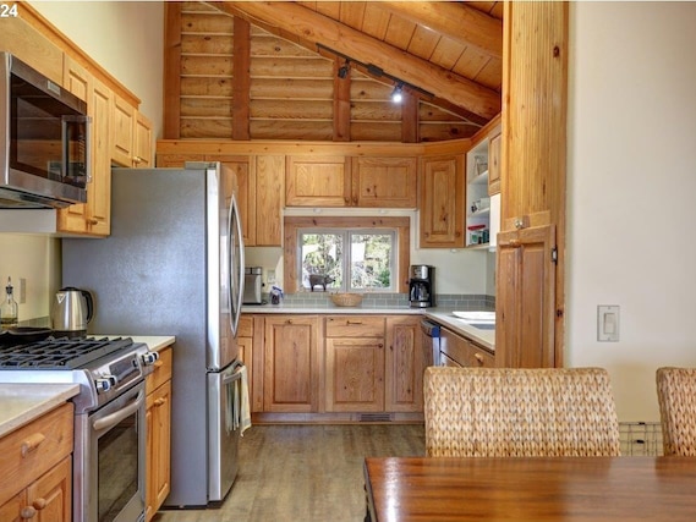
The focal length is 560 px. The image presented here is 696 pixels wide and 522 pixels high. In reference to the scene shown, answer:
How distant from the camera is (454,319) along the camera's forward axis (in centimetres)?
365

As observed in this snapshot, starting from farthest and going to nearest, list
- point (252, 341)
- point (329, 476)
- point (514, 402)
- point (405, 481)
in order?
point (252, 341)
point (329, 476)
point (514, 402)
point (405, 481)

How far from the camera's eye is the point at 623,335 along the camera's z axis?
69.1 inches

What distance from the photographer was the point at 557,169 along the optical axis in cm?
182

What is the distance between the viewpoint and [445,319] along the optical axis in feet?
12.1

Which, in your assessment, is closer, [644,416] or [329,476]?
[644,416]

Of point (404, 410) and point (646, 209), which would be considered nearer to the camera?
point (646, 209)

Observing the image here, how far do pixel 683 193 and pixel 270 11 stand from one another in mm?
3412

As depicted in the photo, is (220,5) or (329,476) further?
(220,5)

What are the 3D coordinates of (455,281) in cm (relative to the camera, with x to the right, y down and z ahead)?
(94, 18, 485)

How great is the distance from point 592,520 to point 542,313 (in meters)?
1.04

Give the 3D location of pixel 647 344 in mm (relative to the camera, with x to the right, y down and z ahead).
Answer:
(950, 264, 1756)

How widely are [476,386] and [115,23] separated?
11.2 ft

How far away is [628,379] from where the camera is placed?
1.76m

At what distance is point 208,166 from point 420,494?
7.11 feet

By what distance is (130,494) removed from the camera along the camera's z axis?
2.15m

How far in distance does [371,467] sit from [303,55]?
14.2 feet

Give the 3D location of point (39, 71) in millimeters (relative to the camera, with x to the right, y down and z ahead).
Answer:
(-1171, -721, 2124)

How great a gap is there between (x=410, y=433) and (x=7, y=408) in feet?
10.2

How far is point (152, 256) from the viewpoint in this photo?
2763 millimetres

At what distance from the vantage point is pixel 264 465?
3.41 metres

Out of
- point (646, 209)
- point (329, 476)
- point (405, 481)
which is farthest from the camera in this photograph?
point (329, 476)

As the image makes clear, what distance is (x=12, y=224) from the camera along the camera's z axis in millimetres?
2343
